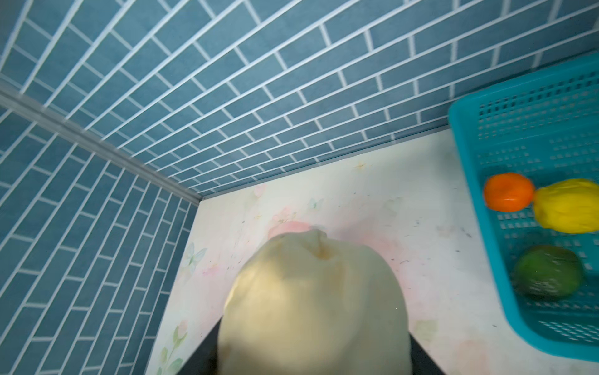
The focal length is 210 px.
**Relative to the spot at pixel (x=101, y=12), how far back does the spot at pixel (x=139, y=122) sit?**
around 20.2cm

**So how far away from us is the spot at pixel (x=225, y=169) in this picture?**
around 72.1cm

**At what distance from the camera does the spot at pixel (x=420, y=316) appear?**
around 35.4cm

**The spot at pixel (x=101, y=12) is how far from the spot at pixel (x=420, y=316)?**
around 71.7cm

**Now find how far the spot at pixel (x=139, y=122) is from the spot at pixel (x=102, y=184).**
around 23.6cm

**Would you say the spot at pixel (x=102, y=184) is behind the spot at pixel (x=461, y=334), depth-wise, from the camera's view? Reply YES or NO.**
YES

